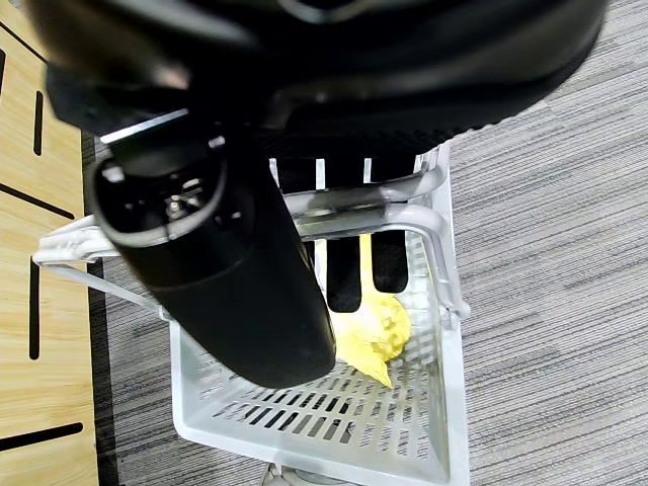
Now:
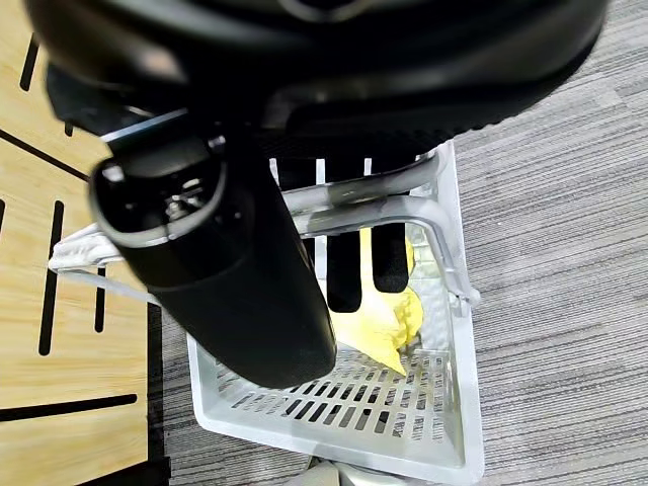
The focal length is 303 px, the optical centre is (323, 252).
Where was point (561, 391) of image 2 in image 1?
[505, 377]
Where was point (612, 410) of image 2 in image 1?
[551, 392]
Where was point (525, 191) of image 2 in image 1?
[466, 192]
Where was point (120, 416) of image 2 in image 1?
[65, 448]
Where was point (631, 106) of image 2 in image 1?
[556, 110]
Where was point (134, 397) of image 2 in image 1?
[79, 426]
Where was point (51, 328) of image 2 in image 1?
out of view
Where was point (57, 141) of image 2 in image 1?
out of view
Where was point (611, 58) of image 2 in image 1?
hidden
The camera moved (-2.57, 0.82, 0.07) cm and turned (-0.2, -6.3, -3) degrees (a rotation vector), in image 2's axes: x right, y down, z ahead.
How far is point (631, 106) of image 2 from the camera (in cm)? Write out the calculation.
Match in image 1: (556, 110)
Lens distortion: small
Corrected for the turn = (556, 110) rotated by (0.2, 6.3, 3) degrees = (623, 109)
Shift in x = 623 - 631 = -8 px, too small to triangulate
Depth by eye ≈ 59.9 cm
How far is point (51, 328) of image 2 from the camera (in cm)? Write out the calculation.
Match in image 1: out of view, so can't triangulate
Depth by eye ≈ 47.7 cm
